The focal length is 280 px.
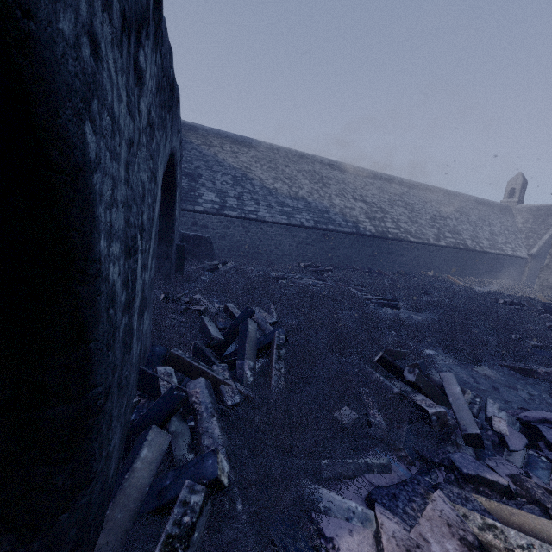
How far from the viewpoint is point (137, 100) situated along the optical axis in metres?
1.99

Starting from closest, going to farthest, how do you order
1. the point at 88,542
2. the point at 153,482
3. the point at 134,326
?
the point at 88,542 → the point at 153,482 → the point at 134,326

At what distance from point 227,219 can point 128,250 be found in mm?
14416

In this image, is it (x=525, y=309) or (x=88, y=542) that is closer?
(x=88, y=542)

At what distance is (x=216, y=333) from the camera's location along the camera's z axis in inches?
179

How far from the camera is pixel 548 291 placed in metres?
19.9

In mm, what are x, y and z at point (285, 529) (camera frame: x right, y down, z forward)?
(67, 1865, 2033)

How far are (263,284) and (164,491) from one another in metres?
7.45

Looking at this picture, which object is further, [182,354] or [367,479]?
[182,354]

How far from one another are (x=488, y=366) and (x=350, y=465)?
5.02 meters

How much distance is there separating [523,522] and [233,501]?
7.64 ft

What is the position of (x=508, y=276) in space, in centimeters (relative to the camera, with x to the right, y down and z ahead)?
(2246, 4, 2667)

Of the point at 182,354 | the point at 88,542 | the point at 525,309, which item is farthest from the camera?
the point at 525,309

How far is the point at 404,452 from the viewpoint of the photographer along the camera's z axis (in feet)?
9.25

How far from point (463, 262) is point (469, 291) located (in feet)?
32.0

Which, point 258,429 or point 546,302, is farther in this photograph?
point 546,302

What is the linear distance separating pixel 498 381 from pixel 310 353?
3761 millimetres

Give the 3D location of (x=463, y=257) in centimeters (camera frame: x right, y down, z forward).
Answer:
(1615, -160, 2377)

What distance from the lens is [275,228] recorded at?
16938mm

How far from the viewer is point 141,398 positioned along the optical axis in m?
2.95

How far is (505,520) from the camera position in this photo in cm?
227

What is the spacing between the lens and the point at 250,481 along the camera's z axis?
2.24 meters

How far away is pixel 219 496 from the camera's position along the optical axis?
2078mm
